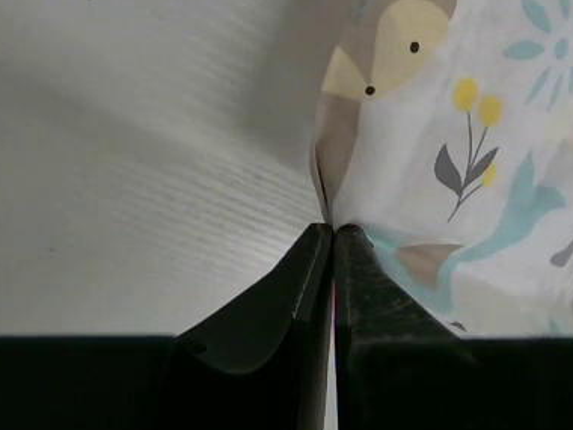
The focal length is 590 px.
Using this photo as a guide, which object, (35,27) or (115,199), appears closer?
(35,27)

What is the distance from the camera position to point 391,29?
0.469ft

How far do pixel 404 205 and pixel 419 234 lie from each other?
0.013 metres

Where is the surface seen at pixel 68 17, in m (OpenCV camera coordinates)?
(-0.052, -0.047, 0.144)

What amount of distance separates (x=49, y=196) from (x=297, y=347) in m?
0.107

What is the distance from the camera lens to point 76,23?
0.145 m

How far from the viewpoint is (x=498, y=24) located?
15.1cm

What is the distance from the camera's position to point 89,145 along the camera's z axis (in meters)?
0.160

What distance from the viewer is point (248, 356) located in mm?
72

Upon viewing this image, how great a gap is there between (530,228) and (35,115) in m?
0.149

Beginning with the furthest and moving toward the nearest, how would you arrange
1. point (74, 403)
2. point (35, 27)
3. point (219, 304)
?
1. point (219, 304)
2. point (35, 27)
3. point (74, 403)

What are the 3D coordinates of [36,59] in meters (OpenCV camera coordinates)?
(-0.060, -0.038, 0.147)

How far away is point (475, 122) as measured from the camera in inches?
6.42

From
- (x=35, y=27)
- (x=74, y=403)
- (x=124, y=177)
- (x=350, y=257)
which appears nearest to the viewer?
(x=74, y=403)

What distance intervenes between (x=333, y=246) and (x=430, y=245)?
48 millimetres

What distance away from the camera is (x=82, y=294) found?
0.182 metres

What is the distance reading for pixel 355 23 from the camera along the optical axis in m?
0.140

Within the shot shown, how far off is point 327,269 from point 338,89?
0.047 m

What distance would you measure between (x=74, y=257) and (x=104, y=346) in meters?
0.148

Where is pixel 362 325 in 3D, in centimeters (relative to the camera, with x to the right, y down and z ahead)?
(1.1, 1.5, 8.4)

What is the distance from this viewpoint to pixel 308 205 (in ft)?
0.595

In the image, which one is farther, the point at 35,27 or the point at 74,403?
the point at 35,27
